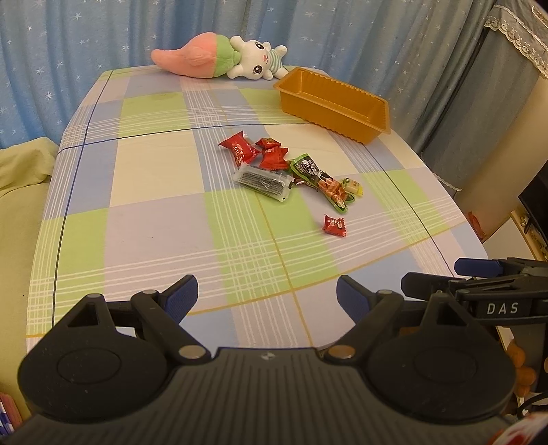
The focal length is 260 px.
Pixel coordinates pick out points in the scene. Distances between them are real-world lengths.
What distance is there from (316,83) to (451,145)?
102.9cm

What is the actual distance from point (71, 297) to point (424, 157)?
173.0cm

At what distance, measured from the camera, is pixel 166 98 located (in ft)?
1.73

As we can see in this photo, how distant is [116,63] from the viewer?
649 mm

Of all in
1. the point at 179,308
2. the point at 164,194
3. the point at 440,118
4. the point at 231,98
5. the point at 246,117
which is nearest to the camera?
the point at 179,308

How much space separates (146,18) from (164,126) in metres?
0.51

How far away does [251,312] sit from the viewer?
0.905 ft

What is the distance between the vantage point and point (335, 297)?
0.997ft

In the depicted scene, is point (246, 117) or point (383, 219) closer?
point (383, 219)

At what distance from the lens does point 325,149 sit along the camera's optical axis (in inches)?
19.82

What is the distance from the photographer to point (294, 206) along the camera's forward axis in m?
0.39

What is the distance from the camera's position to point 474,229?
4.203ft

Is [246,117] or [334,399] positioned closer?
[334,399]

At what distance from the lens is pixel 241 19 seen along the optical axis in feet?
2.21

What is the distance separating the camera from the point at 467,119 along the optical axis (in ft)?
3.21

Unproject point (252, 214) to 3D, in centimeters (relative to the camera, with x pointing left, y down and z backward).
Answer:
(2.0, -0.4, -36.4)

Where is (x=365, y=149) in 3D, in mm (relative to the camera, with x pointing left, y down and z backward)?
(-225, -155, -540)

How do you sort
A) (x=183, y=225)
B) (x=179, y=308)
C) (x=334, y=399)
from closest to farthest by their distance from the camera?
(x=334, y=399)
(x=179, y=308)
(x=183, y=225)

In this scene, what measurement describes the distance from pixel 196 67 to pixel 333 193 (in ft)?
1.62

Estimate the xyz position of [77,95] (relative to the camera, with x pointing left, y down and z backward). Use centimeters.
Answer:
(70.7, -45.1, -67.4)

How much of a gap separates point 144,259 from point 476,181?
6.237ft

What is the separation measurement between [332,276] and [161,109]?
48.4cm

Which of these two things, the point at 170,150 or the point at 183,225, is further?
the point at 170,150
